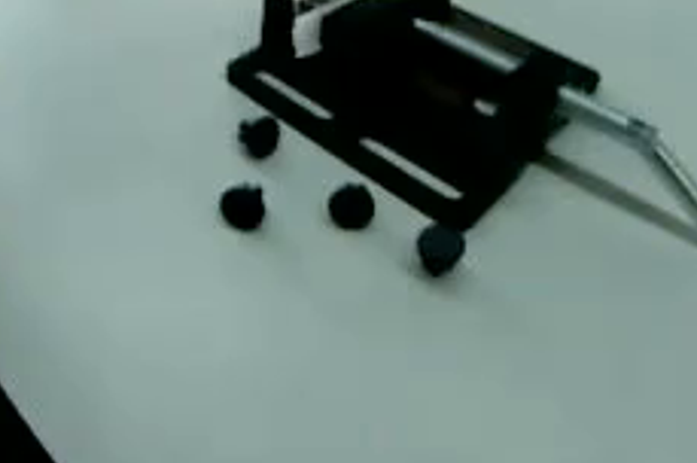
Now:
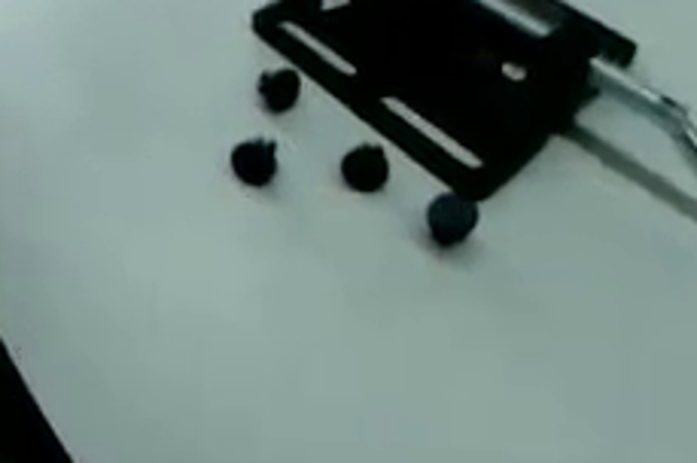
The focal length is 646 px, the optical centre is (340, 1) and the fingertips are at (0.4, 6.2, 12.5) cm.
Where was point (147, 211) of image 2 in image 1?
[139, 260]
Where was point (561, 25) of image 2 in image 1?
[527, 60]
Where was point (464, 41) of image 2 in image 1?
[433, 79]
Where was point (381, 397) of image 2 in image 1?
[386, 422]
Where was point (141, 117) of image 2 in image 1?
[125, 169]
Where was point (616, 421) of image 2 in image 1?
[616, 428]
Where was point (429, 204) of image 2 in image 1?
[417, 237]
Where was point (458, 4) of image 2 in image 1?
[427, 45]
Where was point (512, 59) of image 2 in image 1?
[483, 95]
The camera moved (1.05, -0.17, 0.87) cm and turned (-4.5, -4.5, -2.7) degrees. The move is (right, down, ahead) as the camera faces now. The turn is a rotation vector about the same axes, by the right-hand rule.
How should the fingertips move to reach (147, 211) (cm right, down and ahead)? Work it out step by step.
Same point in image 1: (139, 260)
Lens distortion: too large to triangulate
Estimated depth ≈ 23.2 cm
Right of the camera ≈ -7.4 cm
Down from the camera ≈ 8.1 cm
From the fingertips = (right, down, depth) - fingertips = (-7.4, 8.1, 23.2) - (0.4, 6.2, 12.5) = (-7.8, 1.9, 10.7) cm
Between the fingers? no
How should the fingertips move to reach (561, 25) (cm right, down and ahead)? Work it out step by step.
Same point in image 1: (527, 60)
Lens distortion: too large to triangulate
Estimated depth ≈ 26.3 cm
Right of the camera ≈ 9.4 cm
Down from the camera ≈ 1.0 cm
From the fingertips = (right, down, depth) - fingertips = (9.4, 1.0, 26.3) - (0.4, 6.2, 12.5) = (9.0, -5.2, 13.8) cm
Between the fingers? no
